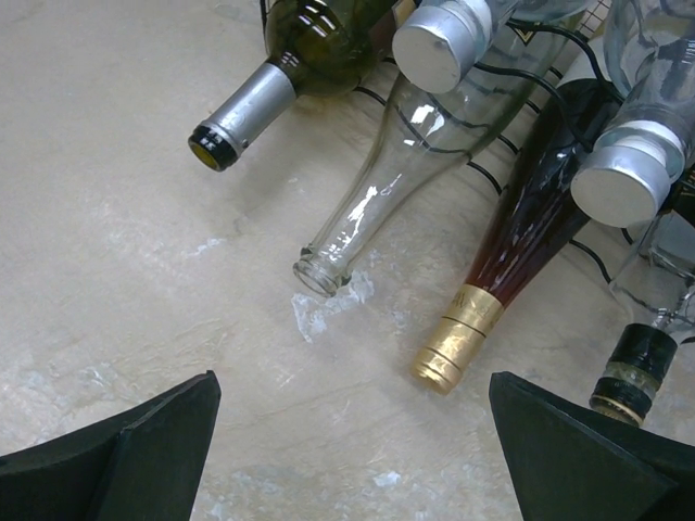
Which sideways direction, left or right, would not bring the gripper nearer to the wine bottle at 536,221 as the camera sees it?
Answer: Left
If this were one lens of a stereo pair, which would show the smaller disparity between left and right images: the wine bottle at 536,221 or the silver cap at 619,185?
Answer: The wine bottle
